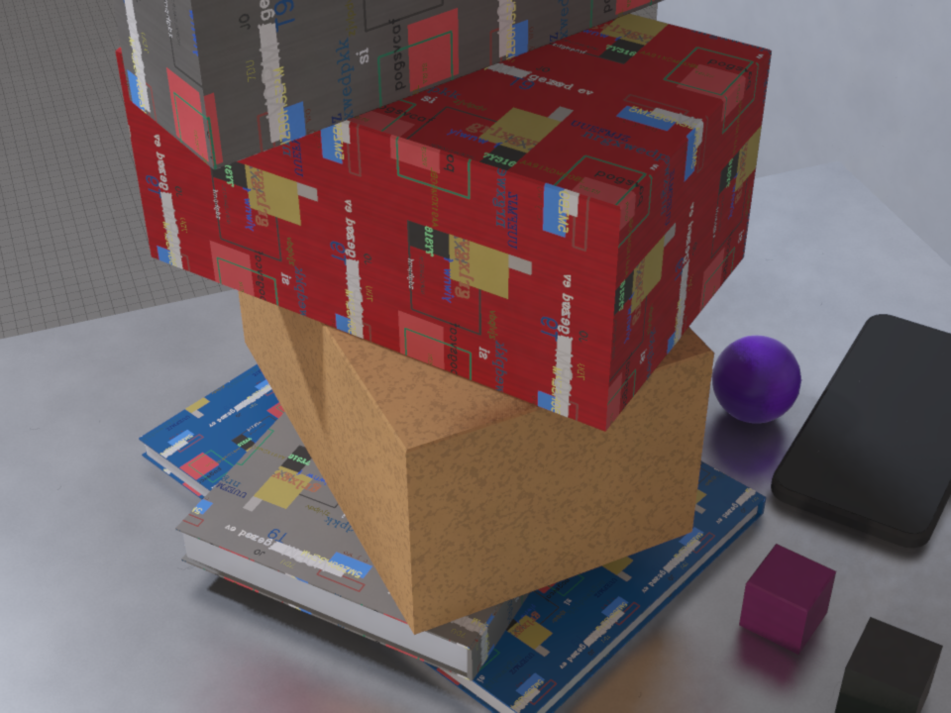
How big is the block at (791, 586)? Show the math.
True span ≈ 3.5 cm
Edge pixels: (766, 637), (806, 558)
Span in pixels = √((806 - 766)² + (637 - 558)²) = 89 px
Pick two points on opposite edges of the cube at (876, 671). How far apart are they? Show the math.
True span ≈ 2.9 cm
Edge pixels: (847, 663), (930, 687)
Span in pixels = √((930 - 847)² + (687 - 663)²) = 86 px
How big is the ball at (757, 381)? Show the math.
True span ≈ 3.9 cm
Edge pixels: (736, 339), (776, 418)
Span in pixels = √((776 - 736)² + (418 - 339)²) = 89 px
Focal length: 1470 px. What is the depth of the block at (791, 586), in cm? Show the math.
Distance from the camera = focal length · true span / span in pixels = 1470 · 3.5 / 89 = 57.8 cm
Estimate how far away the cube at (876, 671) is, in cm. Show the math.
Distance from the camera = focal length · true span / span in pixels = 1470 · 2.9 / 86 = 49.6 cm
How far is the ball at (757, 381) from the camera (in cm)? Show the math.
Distance from the camera = focal length · true span / span in pixels = 1470 · 3.9 / 89 = 64.4 cm
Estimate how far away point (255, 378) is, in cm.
68.3
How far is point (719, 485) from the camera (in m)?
0.627
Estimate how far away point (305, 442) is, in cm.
61.5
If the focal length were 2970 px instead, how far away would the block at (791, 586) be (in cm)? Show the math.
Distance from the camera = focal length · true span / span in pixels = 2970 · 3.5 / 89 = 116.8 cm
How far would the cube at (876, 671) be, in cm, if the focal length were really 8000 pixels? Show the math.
Distance from the camera = focal length · true span / span in pixels = 8000 · 2.9 / 86 = 269.8 cm
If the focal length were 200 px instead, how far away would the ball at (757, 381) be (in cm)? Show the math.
Distance from the camera = focal length · true span / span in pixels = 200 · 3.9 / 89 = 8.8 cm
